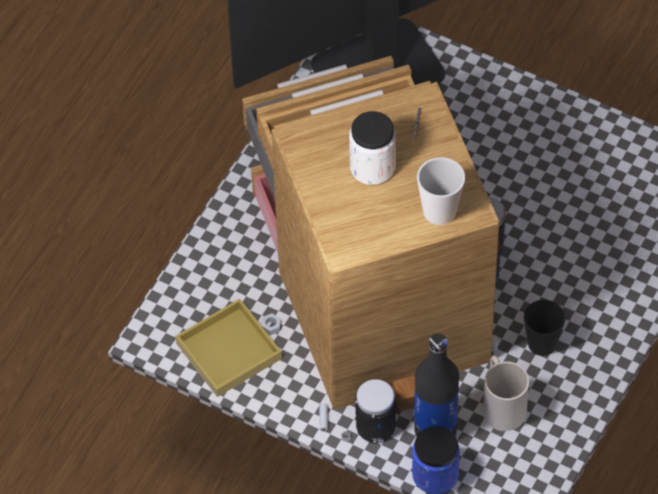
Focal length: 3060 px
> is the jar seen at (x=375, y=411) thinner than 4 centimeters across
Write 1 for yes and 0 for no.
0
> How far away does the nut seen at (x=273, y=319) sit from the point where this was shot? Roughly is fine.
The scene depth at the nut seen at (x=273, y=319) is 552 centimeters.
